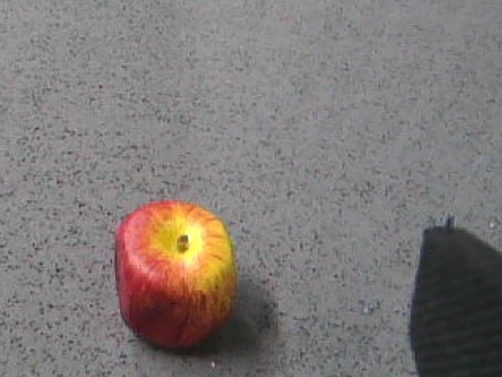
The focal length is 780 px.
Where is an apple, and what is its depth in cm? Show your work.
Location: (176, 267)
Endpoints: (176, 201), (176, 347)
Apparent size = 347 - 201 = 146 px
Real size: about 7.8 cm
Distance from the camera = focal length * real size / apparent size = 780 * 7.8 / 146 = 41.7 cm
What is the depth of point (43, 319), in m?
0.440
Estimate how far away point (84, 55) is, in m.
0.639
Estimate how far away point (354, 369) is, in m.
0.436
